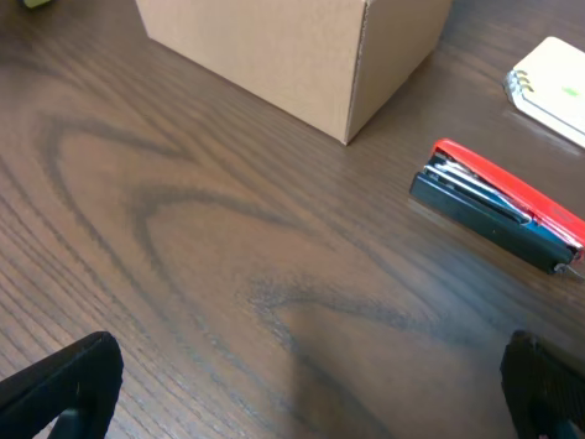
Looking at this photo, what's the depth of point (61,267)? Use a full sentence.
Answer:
Point (61,267) sits 8.8 inches from the camera.
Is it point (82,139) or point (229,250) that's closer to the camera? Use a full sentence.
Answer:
Looking at point (82,139) and point (229,250), the camera sits closer to point (229,250).
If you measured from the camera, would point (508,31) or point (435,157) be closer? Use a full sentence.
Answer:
Between point (508,31) and point (435,157), the one more in the foreground is point (435,157).
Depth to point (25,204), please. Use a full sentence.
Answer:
Point (25,204) has a depth from the camera of 9.7 inches.
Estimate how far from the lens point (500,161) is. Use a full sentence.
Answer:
Along the camera's viewing axis, point (500,161) is 10.1 inches out.
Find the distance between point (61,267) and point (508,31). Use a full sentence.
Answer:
Measured in 3D, the distance from point (61,267) to point (508,31) is 14.8 inches.
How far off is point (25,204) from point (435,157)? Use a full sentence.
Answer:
distance from point (435,157) to point (25,204) is roughly 9.8 inches
